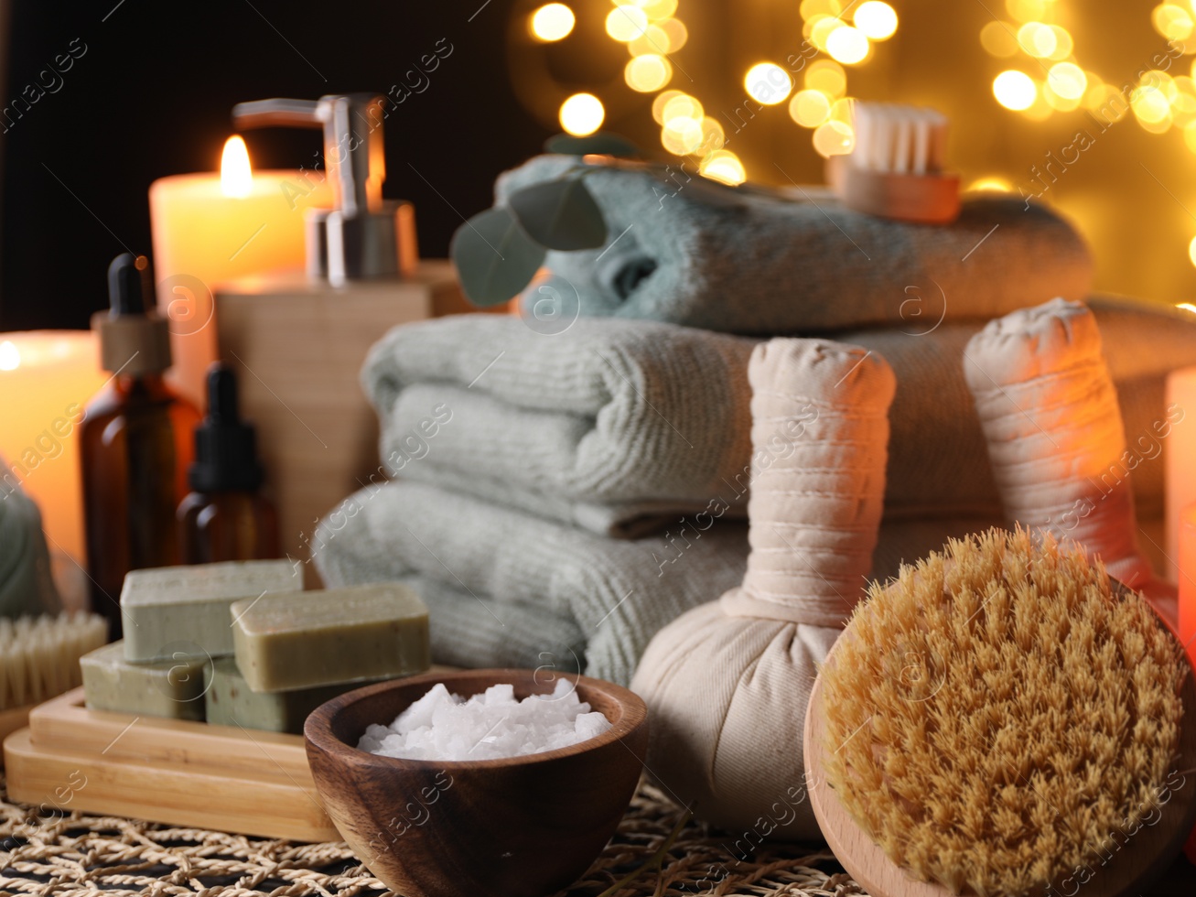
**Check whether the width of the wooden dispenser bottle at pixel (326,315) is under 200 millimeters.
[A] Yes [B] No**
[A] Yes

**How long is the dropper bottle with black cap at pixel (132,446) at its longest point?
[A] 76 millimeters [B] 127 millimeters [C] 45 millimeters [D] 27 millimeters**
[B] 127 millimeters

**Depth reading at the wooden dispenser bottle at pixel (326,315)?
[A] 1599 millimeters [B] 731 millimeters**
[B] 731 millimeters

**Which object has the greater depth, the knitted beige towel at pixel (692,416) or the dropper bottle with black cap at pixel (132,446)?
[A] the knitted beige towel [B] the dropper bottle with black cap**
[B] the dropper bottle with black cap

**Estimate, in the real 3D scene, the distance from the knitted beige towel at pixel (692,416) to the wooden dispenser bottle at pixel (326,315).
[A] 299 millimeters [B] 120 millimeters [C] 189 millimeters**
[C] 189 millimeters

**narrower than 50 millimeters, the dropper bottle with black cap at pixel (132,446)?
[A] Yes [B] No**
[A] Yes

